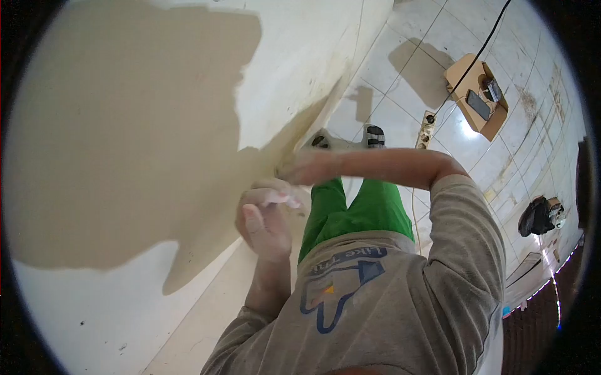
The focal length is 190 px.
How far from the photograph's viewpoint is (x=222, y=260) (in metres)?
0.823

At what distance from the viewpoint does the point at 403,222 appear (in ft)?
1.584

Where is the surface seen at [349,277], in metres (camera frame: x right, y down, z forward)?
(0.085, 0.153, 0.283)

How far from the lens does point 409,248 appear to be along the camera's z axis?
1.355ft

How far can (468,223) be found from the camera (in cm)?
16.9

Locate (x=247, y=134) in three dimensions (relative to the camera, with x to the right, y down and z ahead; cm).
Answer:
(-7.4, -7.4, 27.2)

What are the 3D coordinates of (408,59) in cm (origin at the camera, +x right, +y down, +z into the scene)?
(60.5, -68.9, 75.5)

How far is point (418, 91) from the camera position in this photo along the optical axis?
0.807 m

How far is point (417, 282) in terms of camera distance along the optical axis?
0.572 ft

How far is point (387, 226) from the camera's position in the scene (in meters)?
0.467

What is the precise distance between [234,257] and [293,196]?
0.775 metres

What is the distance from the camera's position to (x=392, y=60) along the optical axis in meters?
0.807

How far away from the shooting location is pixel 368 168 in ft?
1.173
